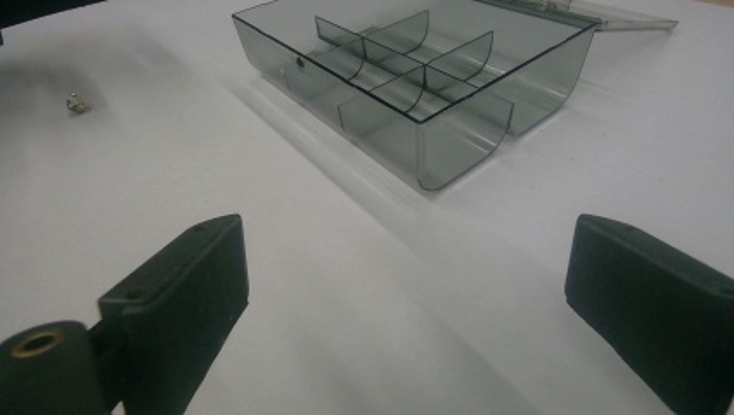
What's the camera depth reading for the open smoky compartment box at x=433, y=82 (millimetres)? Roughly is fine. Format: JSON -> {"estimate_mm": 215}
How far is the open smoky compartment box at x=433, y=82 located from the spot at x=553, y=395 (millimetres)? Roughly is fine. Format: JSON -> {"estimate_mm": 165}
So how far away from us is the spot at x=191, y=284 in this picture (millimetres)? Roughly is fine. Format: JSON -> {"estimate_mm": 67}
